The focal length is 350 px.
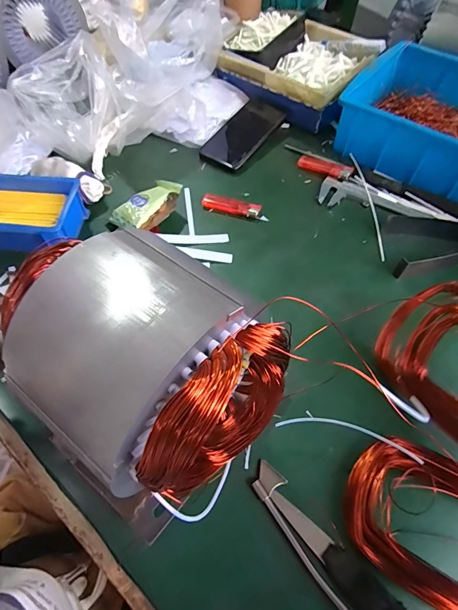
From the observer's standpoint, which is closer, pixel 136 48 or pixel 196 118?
pixel 136 48

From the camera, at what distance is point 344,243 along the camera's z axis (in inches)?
19.35

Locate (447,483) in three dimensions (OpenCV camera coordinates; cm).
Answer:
(19.8, 16.3, 31.1)

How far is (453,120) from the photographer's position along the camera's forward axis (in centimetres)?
58.7

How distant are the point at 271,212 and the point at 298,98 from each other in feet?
0.73

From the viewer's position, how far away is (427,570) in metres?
0.28

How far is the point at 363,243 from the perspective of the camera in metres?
0.49

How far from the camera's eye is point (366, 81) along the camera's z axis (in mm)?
571

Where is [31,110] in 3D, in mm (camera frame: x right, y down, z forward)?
(-301, -293, 555)

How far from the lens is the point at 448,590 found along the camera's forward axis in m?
0.27

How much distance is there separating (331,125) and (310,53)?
14.9 centimetres

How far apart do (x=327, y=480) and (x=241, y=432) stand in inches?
4.39

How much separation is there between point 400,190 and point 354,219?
8.9cm

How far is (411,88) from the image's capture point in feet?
2.04

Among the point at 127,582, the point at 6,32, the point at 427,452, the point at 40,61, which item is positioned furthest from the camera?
the point at 6,32

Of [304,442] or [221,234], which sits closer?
[304,442]

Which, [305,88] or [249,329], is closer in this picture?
[249,329]

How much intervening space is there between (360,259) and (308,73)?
1.185 ft

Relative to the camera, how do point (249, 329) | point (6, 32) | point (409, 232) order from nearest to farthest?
point (249, 329)
point (409, 232)
point (6, 32)

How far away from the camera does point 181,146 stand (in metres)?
0.62

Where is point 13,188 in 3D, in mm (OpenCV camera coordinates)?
(-297, -159, 491)

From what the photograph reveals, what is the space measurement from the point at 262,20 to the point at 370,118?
0.32m

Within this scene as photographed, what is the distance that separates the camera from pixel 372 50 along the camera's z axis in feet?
2.09
